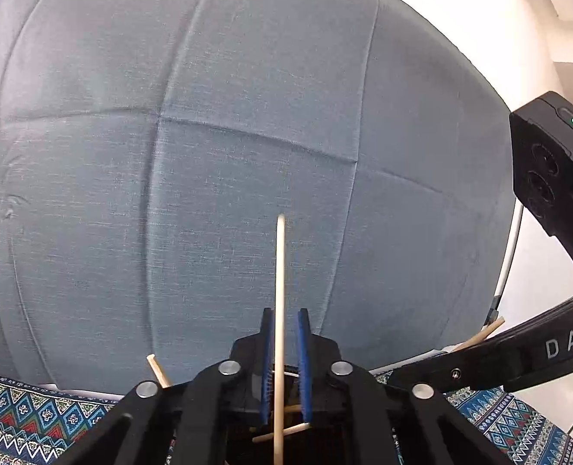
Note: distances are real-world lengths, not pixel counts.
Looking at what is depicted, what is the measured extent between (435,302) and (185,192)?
447mm

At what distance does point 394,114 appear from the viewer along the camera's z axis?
0.30 m

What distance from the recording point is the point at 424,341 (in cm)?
45.0

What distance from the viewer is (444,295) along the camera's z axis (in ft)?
1.42

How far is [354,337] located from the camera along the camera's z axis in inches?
14.22

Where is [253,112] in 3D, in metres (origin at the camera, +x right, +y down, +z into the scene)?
(-0.031, -0.116, 0.237)

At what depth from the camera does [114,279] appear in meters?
0.22

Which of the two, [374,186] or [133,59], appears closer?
[133,59]

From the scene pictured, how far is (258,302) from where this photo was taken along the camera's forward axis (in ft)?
0.94

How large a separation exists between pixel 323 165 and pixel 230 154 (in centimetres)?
9.9

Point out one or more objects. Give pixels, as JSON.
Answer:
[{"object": "slant", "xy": [282, 433]}, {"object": "long chopstick", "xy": [278, 315]}]

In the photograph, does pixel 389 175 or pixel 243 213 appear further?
pixel 389 175

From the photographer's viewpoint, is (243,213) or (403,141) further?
(403,141)

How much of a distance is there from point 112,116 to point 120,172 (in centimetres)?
5.4

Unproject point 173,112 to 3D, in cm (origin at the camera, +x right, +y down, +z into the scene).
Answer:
(-10.2, -11.1, 20.9)

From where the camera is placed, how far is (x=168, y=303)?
0.25 meters

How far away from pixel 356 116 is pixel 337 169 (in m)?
0.07

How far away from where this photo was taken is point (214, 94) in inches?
8.64
